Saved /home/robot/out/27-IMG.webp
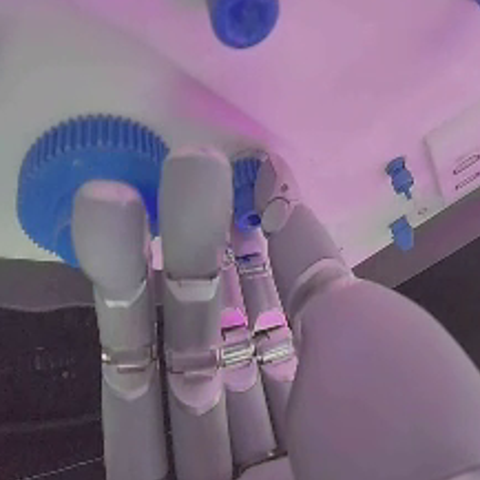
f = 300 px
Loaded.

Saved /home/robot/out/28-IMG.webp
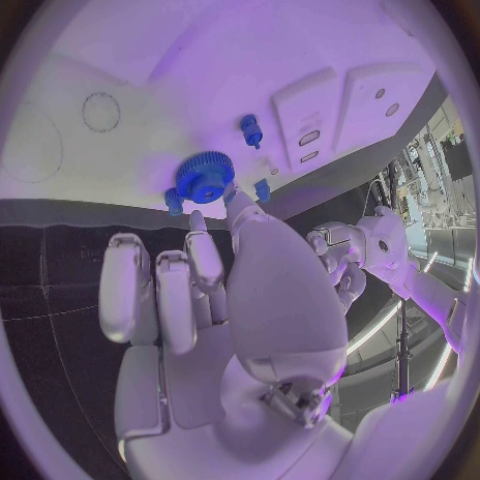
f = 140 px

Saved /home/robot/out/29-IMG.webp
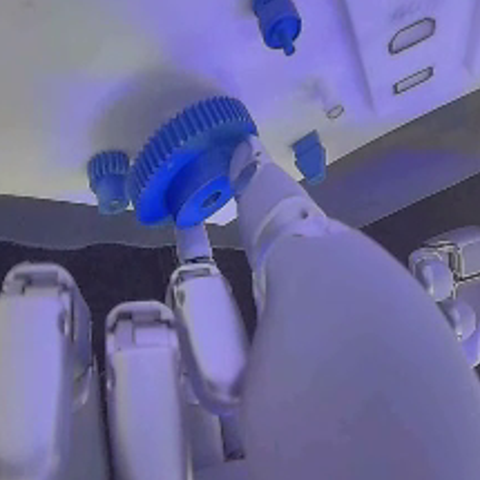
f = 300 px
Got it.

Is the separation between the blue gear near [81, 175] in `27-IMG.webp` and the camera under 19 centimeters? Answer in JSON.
{"answer": true}
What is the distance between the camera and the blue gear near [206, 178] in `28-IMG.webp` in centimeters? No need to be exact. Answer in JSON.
{"answer_cm": 12}
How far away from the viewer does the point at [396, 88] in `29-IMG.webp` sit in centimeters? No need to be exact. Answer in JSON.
{"answer_cm": 15}
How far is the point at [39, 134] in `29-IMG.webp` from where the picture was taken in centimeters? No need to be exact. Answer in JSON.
{"answer_cm": 11}
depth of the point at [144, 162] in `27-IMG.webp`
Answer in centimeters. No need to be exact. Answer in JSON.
{"answer_cm": 9}
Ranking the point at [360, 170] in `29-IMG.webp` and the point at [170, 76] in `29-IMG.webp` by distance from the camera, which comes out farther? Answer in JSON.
{"answer": "point at [360, 170] in `29-IMG.webp`"}
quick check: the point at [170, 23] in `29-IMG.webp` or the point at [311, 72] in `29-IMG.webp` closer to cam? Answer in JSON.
{"answer": "point at [170, 23] in `29-IMG.webp`"}
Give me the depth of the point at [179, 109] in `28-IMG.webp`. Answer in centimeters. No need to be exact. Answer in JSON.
{"answer_cm": 7}
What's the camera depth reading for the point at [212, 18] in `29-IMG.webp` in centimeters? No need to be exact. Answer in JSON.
{"answer_cm": 10}
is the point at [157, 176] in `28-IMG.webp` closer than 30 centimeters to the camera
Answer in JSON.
{"answer": true}
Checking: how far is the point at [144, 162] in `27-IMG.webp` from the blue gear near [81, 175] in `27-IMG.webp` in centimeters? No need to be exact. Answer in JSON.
{"answer_cm": 2}
